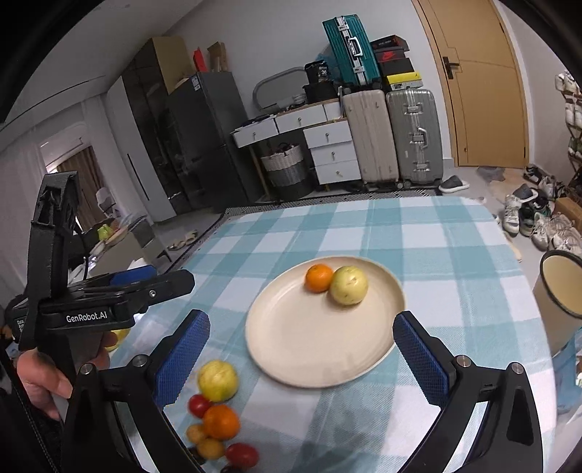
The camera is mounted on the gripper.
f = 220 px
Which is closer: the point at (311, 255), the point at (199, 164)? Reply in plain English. The point at (311, 255) is closer to the camera.
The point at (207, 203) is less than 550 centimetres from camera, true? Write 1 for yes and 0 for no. 1
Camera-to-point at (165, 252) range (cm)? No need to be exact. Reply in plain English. It's roughly 162 centimetres from the lens.
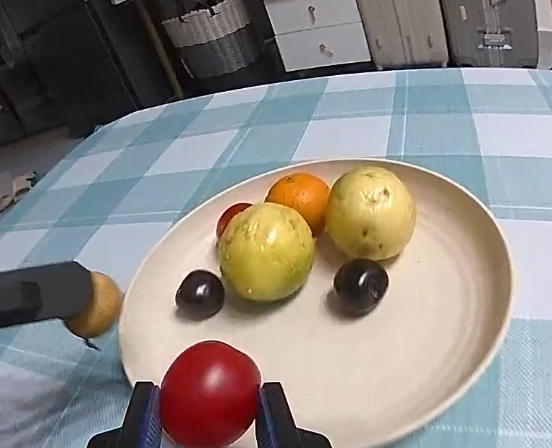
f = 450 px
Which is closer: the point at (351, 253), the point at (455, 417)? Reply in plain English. The point at (455, 417) is closer to the camera.
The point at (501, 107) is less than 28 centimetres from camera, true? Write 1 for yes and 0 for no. 0
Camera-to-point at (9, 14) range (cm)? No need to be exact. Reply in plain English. It's roughly 176 centimetres from the lens.
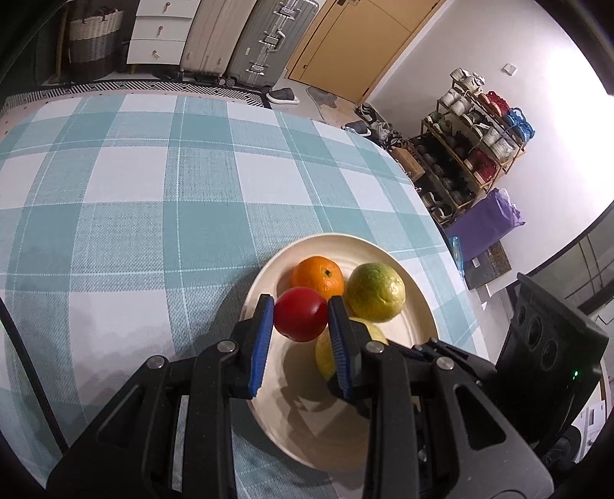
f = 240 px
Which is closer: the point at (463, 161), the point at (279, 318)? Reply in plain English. The point at (279, 318) is closer to the camera.
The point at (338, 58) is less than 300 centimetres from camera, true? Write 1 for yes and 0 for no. 1
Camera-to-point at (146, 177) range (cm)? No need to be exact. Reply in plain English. It's roughly 17 centimetres from the lens.
